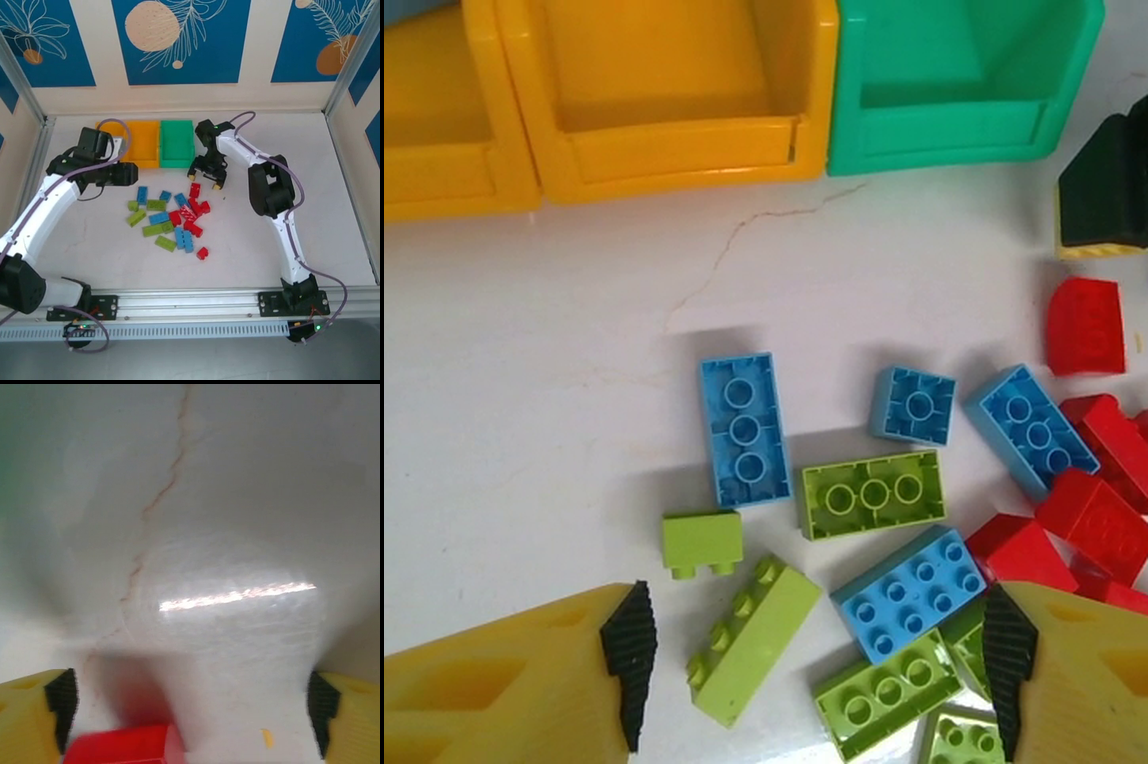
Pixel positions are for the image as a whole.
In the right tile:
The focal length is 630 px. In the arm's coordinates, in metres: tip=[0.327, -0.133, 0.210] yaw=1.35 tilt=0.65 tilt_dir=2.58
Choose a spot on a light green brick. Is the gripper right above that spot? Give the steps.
Light green brick: pixel (754, 639)
Where the gripper would land: (716, 533)
Error right in the picture ≈ 0.015 m
Error up in the picture ≈ -0.042 m
Picture right, in the arm's axes = (cos(yaw), sin(yaw)) = (cos(1.35), sin(1.35)) = (0.219, 0.976)
Picture up, in the arm's axes = (-sin(yaw), cos(yaw)) = (-0.976, 0.219)
Move = error right × picture right + error up × picture up = 0.015 × (0.219, 0.976) + (-0.042) × (-0.976, 0.219) = (0.044, 0.005) m
Target = tip + move = (0.327, -0.133) + (0.044, 0.005) = (0.371, -0.128) m
Length of the move = √(0.044² + 0.005²) = 0.044 m
Lined up (within 0.02 m)? 0.044 ≥ 0.02, so no
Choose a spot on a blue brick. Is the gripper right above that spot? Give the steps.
Blue brick: pixel (915, 593)
Where the gripper would land: (716, 533)
Error right in the picture ≈ 0.089 m
Error up in the picture ≈ -0.029 m
Picture right, in the arm's axes = (cos(yaw), sin(yaw)) = (cos(1.35), sin(1.35)) = (0.219, 0.976)
Picture up, in the arm's axes = (-sin(yaw), cos(yaw)) = (-0.976, 0.219)
Move = error right × picture right + error up × picture up = 0.089 × (0.219, 0.976) + (-0.029) × (-0.976, 0.219) = (0.048, 0.081) m
Target = tip + move = (0.327, -0.133) + (0.048, 0.081) = (0.375, -0.052) m
Length of the move = √(0.048² + 0.081²) = 0.094 m
Lined up (within 0.02 m)? 0.094 ≥ 0.02, so no
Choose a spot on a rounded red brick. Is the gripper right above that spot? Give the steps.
Rounded red brick: pixel (1086, 324)
Where the gripper would land: (716, 533)
Error right in the picture ≈ 0.182 m
Error up in the picture ≈ 0.095 m
Picture right, in the arm's axes = (cos(yaw), sin(yaw)) = (cos(1.35), sin(1.35)) = (0.219, 0.976)
Picture up, in the arm's axes = (-sin(yaw), cos(yaw)) = (-0.976, 0.219)
Move = error right × picture right + error up × picture up = 0.182 × (0.219, 0.976) + 0.095 × (-0.976, 0.219) = (-0.053, 0.198) m
Target = tip + move = (0.327, -0.133) + (-0.053, 0.198) = (0.274, 0.065) m
Length of the move = √((-0.053)² + 0.198²) = 0.205 m
Lined up (within 0.02 m)? 0.205 ≥ 0.02, so no
